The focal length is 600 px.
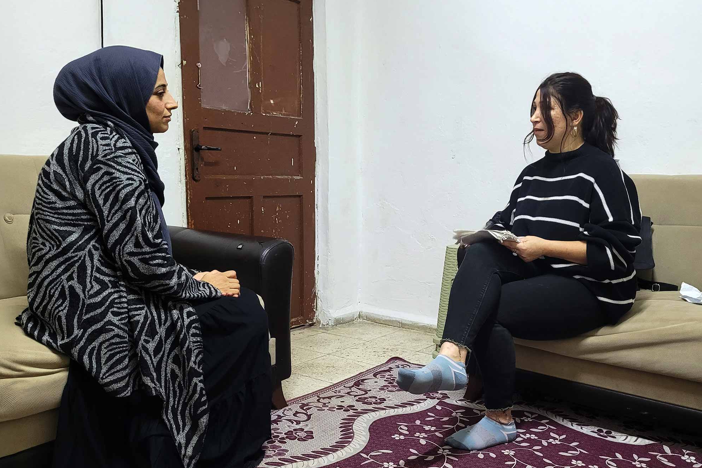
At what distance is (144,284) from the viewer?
4.83ft

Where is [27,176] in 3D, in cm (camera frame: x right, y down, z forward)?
(-110, -20, 200)

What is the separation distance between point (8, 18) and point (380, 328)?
2.29m

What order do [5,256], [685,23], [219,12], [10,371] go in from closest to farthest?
[10,371]
[5,256]
[685,23]
[219,12]

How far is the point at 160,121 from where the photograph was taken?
1.65 meters

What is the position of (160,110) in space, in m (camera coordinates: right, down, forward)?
(-0.53, -0.34, 1.63)

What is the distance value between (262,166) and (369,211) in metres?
0.74

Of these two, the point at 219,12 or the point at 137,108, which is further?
the point at 219,12

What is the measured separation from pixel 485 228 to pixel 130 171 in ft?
4.02

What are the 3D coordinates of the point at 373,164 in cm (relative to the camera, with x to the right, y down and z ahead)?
(13, -40, 347)

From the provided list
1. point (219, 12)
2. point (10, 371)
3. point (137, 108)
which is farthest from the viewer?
point (219, 12)

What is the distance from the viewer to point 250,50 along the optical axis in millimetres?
3000

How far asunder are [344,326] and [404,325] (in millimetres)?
341

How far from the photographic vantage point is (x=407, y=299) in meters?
3.36

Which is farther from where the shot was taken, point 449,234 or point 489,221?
point 449,234

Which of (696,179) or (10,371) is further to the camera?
(696,179)

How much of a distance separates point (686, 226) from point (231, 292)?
161cm

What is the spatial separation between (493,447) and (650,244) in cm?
95

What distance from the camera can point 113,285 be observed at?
1.45 metres

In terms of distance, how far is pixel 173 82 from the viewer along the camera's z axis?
265 cm

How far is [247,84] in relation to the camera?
3000 millimetres

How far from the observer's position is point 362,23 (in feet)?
11.3

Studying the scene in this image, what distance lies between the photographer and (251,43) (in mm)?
2998
